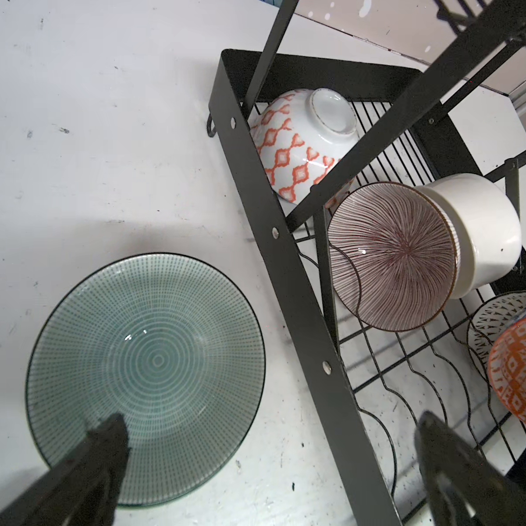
With columns numbered from the left edge, is the column shift that would bring the teal bowl @ (150, 342) to the centre negative or positive?
=> positive
Within the frame, could more equal-width items be lined up side by side to the right of the teal bowl @ (150, 342) than to its left?
=> yes
Which side of the dish rack @ (378, 375) do I nudge, left or right, so it ends up farther from the middle of the image?
=> left
If this photo were cropped to just its left half, would most of the dish rack @ (378, 375) survive the crop?
=> no
